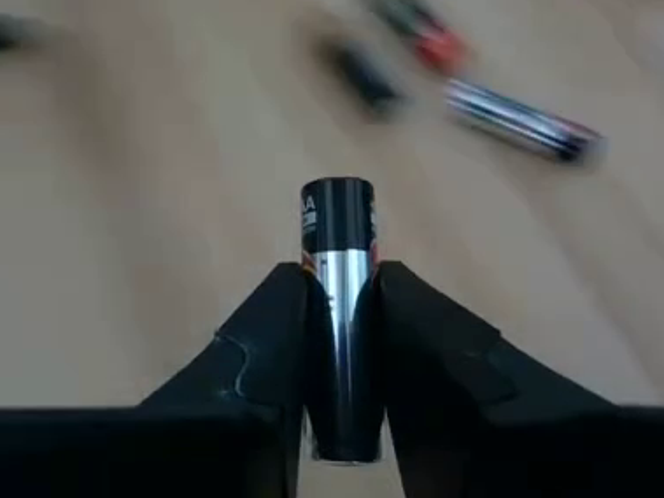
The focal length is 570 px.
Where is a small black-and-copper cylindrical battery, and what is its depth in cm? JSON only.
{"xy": [339, 216], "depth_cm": 9.3}
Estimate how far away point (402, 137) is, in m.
0.207
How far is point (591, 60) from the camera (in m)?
0.208
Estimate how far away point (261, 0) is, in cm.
23.2
